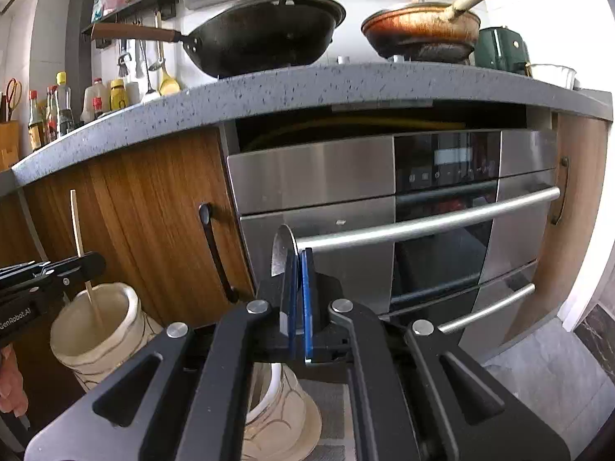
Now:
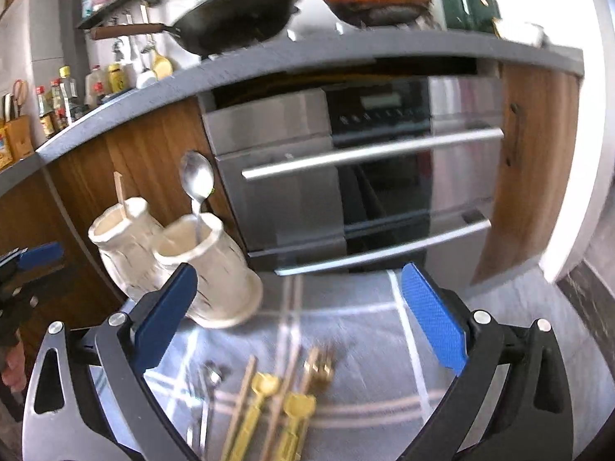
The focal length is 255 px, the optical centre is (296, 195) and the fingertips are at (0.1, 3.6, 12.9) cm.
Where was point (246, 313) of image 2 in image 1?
[301, 452]
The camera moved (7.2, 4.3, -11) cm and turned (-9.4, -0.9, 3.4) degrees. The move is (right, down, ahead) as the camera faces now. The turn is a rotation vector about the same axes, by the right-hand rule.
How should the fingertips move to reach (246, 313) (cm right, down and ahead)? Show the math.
In image 1: (301, 452)
Lens distortion: too large to triangulate
Estimated depth ~ 25.9 cm
Right of the camera ~ -5.6 cm
Down from the camera ~ 13.2 cm
From the fingertips = (right, down, depth) - fingertips = (-5.6, 13.2, 25.9) - (0.1, 3.6, 12.9) = (-5.7, 9.6, 13.0) cm
Between the fingers? no
